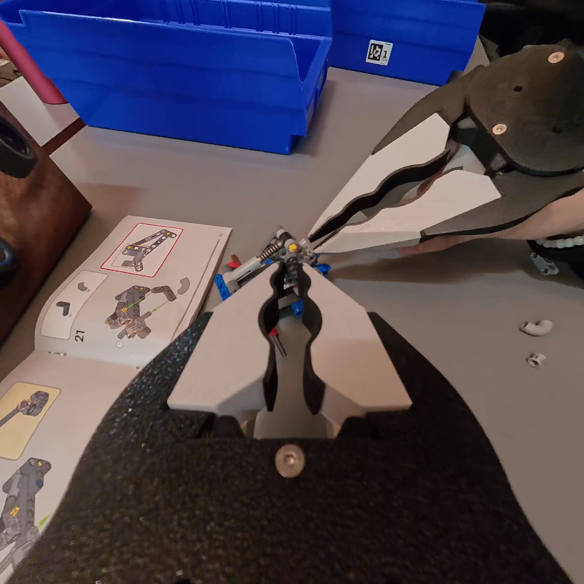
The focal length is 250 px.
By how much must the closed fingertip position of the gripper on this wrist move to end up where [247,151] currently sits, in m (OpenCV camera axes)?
(-0.053, -0.153, 0.140)

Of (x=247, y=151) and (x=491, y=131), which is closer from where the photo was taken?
(x=491, y=131)

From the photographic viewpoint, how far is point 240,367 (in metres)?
0.074

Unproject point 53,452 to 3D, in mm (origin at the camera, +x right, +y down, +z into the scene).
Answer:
(-132, 89, 135)

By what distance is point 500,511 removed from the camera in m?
0.046

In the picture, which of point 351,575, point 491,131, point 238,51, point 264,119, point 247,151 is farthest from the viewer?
point 247,151

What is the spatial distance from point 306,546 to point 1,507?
18.6 centimetres

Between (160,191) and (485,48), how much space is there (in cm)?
92.6

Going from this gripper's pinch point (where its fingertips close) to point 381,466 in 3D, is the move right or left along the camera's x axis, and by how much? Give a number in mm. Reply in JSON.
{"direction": "right", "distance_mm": 18}

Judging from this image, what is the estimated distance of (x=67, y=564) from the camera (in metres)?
0.038

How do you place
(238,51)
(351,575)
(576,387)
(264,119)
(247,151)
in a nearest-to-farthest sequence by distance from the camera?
1. (351,575)
2. (576,387)
3. (238,51)
4. (264,119)
5. (247,151)

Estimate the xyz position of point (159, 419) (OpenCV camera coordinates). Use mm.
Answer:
(-33, 32, 61)

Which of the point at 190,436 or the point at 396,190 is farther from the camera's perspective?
the point at 396,190

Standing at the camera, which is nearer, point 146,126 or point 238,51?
point 238,51

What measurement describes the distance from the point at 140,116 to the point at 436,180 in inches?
12.91

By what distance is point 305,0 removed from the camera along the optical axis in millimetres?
312

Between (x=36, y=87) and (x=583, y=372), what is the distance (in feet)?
2.103

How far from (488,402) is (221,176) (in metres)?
0.306

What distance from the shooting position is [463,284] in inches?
8.04

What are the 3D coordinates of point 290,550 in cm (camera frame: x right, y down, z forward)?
(0.0, 4.1, 3.9)

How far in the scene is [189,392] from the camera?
67mm

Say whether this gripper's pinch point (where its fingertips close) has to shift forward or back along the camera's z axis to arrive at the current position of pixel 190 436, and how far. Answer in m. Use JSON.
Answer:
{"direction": "back", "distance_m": 0.095}

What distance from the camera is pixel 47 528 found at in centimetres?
4.5

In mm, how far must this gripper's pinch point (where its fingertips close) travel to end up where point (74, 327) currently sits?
155

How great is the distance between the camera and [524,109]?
0.124 m

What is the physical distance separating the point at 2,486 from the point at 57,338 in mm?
81

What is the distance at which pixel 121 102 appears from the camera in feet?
0.894
